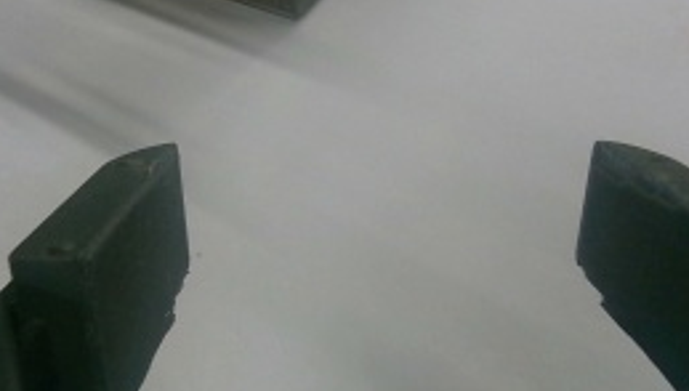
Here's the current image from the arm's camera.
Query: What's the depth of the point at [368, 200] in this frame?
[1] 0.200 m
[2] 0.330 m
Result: 1
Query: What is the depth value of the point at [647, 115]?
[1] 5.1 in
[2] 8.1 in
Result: 2
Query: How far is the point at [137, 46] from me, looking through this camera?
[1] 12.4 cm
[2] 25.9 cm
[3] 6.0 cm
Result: 2
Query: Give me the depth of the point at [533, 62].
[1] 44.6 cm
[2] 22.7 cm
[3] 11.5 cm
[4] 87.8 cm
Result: 2
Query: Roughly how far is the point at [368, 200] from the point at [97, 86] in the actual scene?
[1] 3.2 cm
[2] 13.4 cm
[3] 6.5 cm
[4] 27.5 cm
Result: 2
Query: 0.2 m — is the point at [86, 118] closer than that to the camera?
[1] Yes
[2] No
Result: 2
